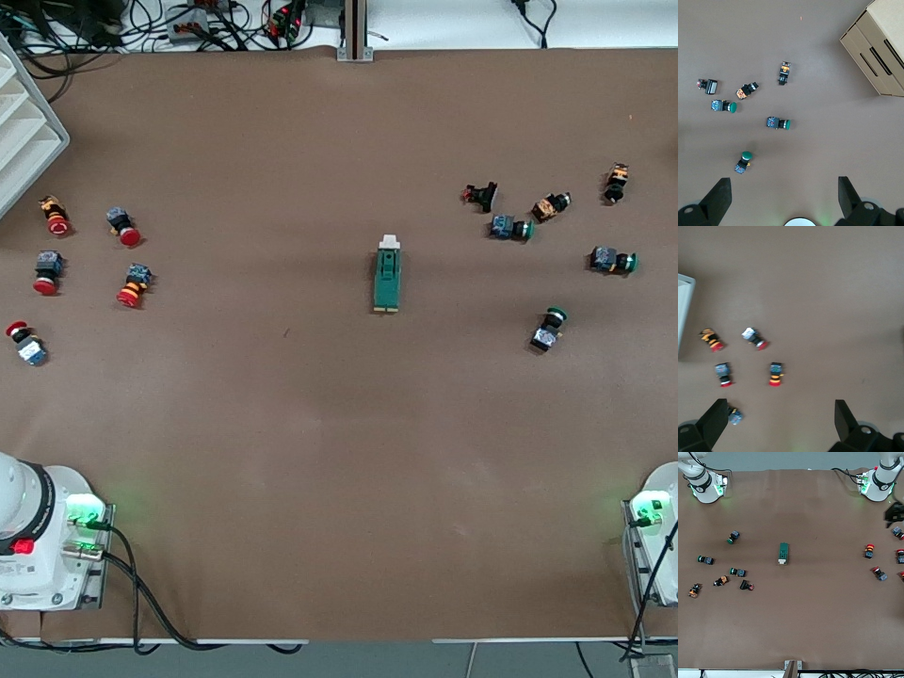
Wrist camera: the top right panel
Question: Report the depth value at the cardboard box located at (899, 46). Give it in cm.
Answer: It's roughly 36.9 centimeters from the lens.

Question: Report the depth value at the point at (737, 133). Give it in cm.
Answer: It's roughly 67.0 centimeters from the lens.

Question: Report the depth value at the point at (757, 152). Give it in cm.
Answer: It's roughly 67.9 centimeters from the lens.

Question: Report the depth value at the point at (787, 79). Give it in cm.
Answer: It's roughly 63.6 centimeters from the lens.

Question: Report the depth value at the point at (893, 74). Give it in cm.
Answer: It's roughly 44.7 centimeters from the lens.

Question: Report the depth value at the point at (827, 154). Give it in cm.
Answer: It's roughly 67.0 centimeters from the lens.

